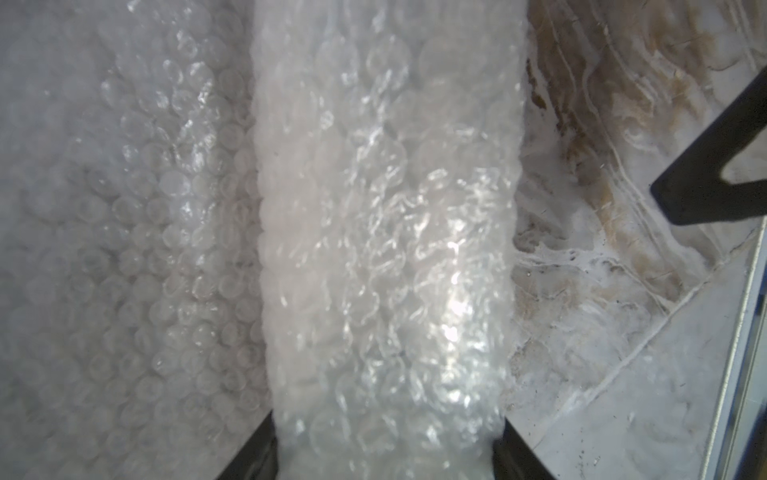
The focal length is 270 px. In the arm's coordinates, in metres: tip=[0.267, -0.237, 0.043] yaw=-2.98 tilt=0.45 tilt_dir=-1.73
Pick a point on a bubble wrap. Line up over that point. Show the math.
Bubble wrap: pixel (390, 95)
Where the gripper would land: (369, 359)
Offset right in the picture: about -0.003 m
Offset up in the picture: about 0.081 m
Picture right, in the arm's axes = (cos(yaw), sin(yaw)) = (cos(-2.98), sin(-2.98)) = (-0.987, -0.161)
Picture up, in the arm's axes = (-sin(yaw), cos(yaw)) = (0.161, -0.987)
Move = offset right * picture right + offset up * picture up = -0.003 * (-0.987, -0.161) + 0.081 * (0.161, -0.987) = (0.016, -0.079) m
New position = tip + move = (0.267, -0.237) + (0.016, -0.079) = (0.283, -0.316) m
Length of the move = sqrt(0.016^2 + (-0.079)^2) = 0.081 m
Already lined up (within 0.02 m)? 0.081 >= 0.02, so no
